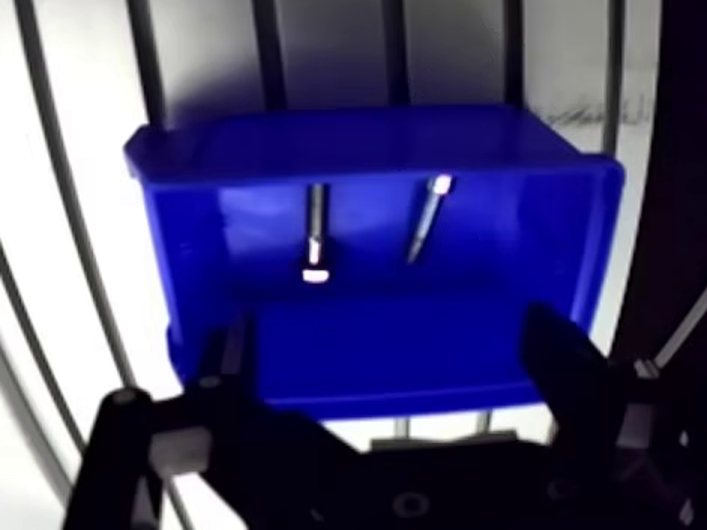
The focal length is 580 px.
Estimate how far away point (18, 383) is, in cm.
31.1
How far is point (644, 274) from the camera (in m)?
1.319
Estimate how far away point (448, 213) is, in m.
0.249
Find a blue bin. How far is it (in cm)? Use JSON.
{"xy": [364, 146], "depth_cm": 19.1}
